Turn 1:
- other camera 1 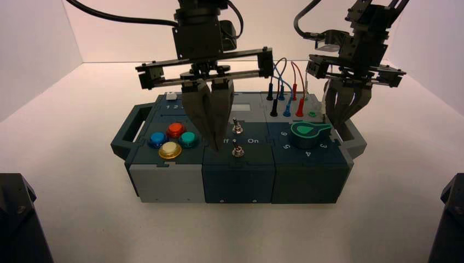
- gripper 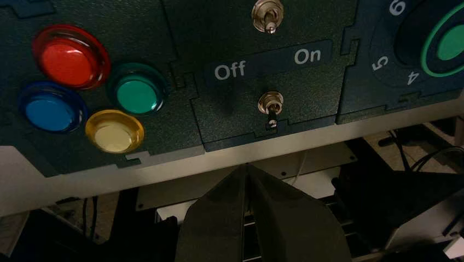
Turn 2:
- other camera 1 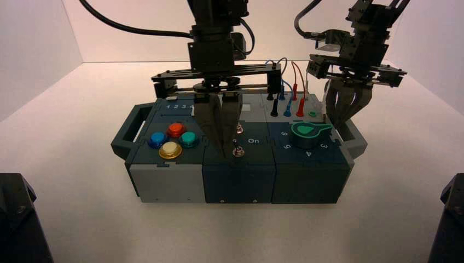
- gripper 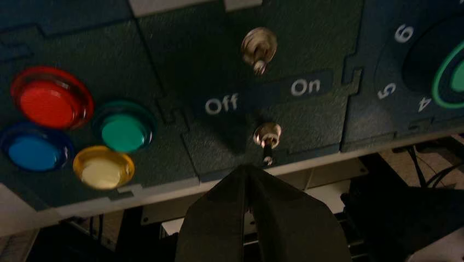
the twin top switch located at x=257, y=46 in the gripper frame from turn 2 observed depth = 0.11 metres.
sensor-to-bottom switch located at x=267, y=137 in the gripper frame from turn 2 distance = 0.14 metres.
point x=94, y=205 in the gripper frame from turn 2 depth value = 0.16 metres.
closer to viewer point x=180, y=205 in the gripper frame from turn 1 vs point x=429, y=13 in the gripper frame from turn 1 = Point x=429, y=13 in the gripper frame from turn 1.
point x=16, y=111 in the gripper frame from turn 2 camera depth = 0.11 metres.
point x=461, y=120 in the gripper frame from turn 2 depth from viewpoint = 0.16 metres.
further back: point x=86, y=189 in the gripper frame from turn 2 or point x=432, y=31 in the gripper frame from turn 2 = Point x=86, y=189 in the gripper frame from turn 2.
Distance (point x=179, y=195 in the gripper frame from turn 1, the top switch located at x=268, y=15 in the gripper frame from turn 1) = 0.40 metres.
